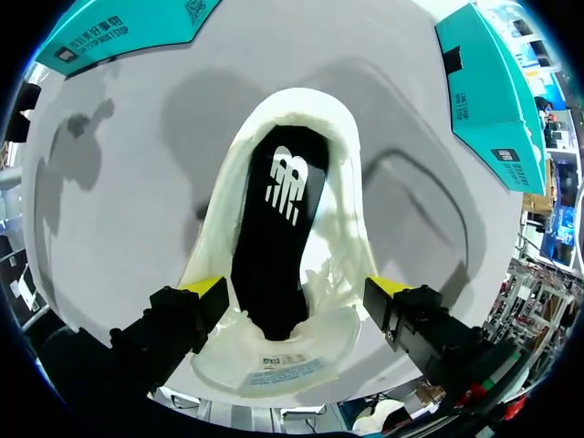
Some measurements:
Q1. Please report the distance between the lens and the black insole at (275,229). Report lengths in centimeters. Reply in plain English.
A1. The depth of the black insole at (275,229) is 15.5 cm.

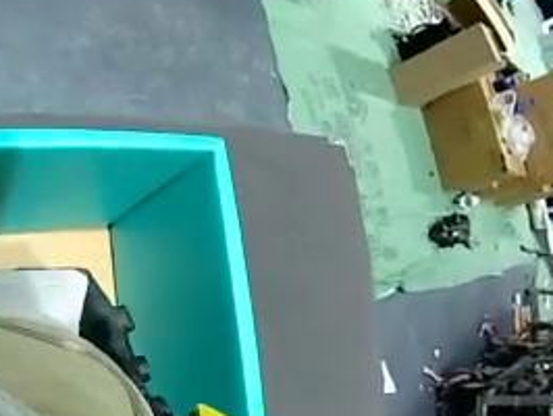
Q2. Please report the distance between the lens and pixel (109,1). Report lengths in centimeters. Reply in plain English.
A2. The depth of pixel (109,1) is 122.9 cm.

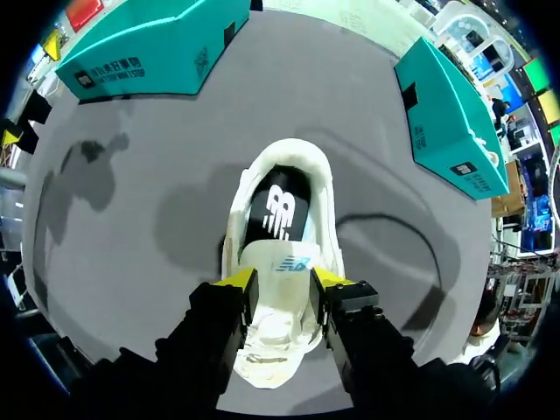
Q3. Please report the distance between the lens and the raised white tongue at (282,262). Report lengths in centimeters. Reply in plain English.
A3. The depth of the raised white tongue at (282,262) is 12.2 cm.

